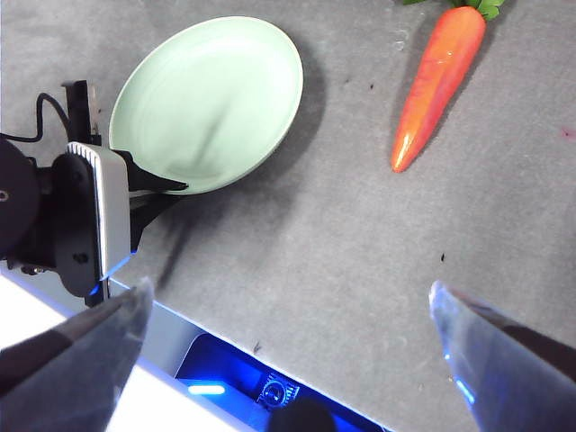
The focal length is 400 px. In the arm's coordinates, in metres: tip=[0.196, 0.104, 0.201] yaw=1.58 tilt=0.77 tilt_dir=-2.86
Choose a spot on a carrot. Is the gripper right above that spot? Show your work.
Carrot: at (437, 82)
Spot straight below the gripper: (356, 338)
Error right in the picture ≈ 0.076 m
Error up in the picture ≈ 0.189 m
Picture right, in the arm's axes = (cos(yaw), sin(yaw)) = (cos(1.58), sin(1.58)) = (-0.009, 1.000)
Picture up, in the arm's axes = (-sin(yaw), cos(yaw)) = (-1.000, -0.009)
Move = error right · picture right + error up · picture up = 0.076 · (-0.009, 1.000) + 0.189 · (-1.000, -0.009) = (-0.190, 0.074) m
New position = tip + move = (0.196, 0.104) + (-0.190, 0.074) = (0.006, 0.178) m
Length of the move = √((-0.190)² + 0.074²) = 0.204 m
Lined up (within 0.02 m)? 0.204 ≥ 0.02, so no
